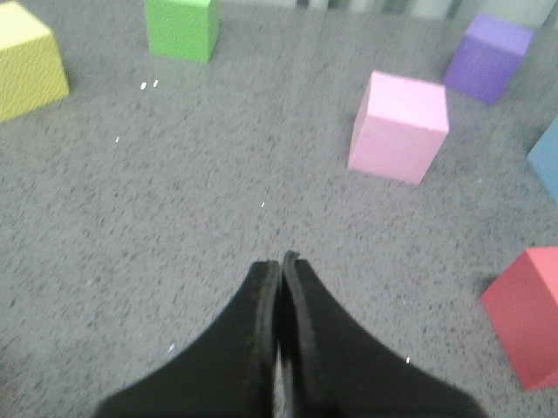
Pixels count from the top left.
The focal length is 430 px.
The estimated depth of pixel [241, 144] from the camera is 37.3cm.
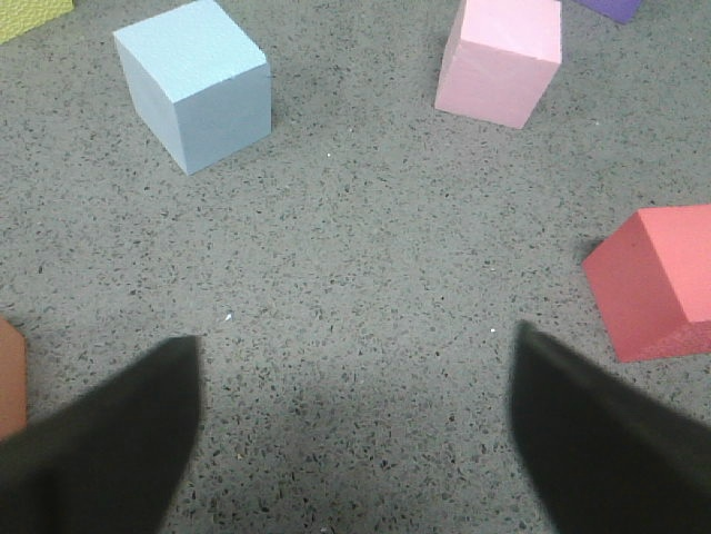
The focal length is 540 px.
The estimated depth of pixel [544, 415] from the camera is 9.7cm.
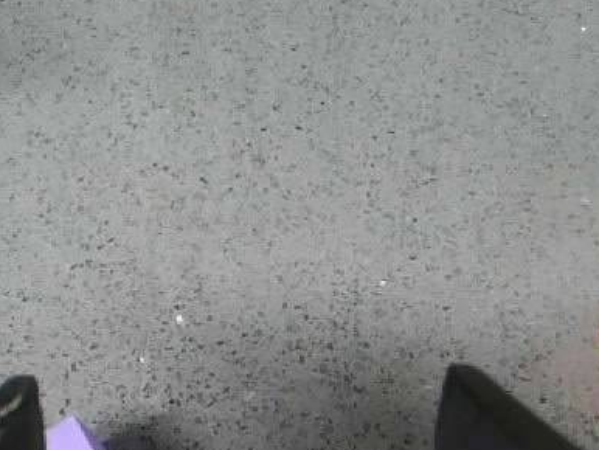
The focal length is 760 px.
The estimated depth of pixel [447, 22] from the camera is 37.4cm.
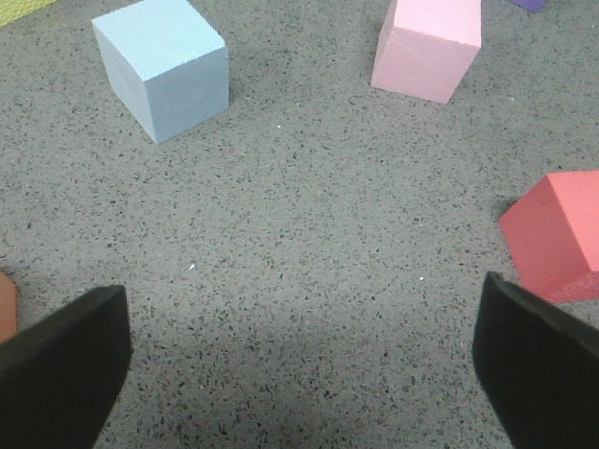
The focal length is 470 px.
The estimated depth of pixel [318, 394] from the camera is 26.0cm.
